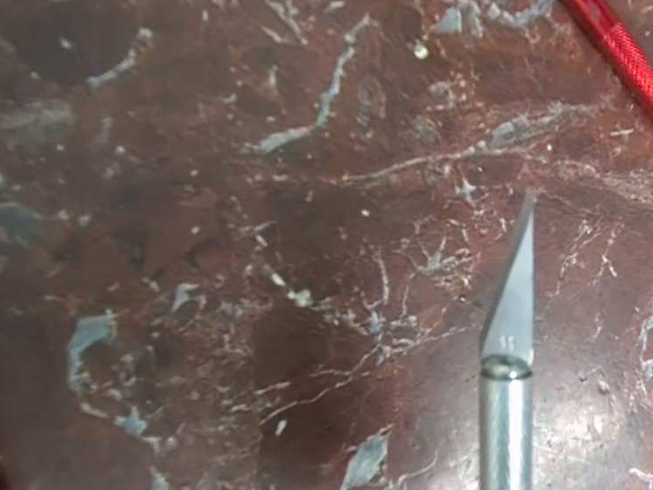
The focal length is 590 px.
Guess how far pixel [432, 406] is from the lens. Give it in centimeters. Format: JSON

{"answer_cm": 14.1}

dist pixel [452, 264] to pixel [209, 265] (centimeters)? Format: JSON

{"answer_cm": 5.4}

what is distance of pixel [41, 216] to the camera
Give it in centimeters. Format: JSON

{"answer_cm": 14.3}

